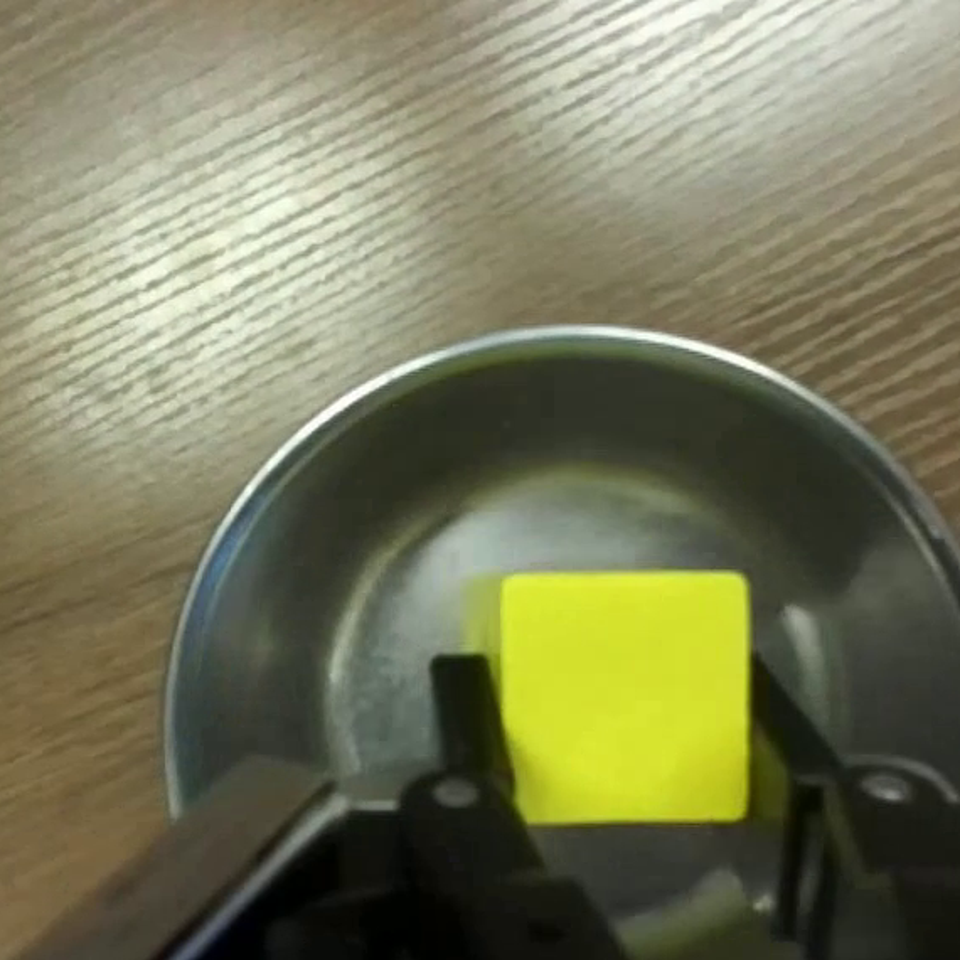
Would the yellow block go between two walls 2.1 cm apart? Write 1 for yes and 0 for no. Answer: 0
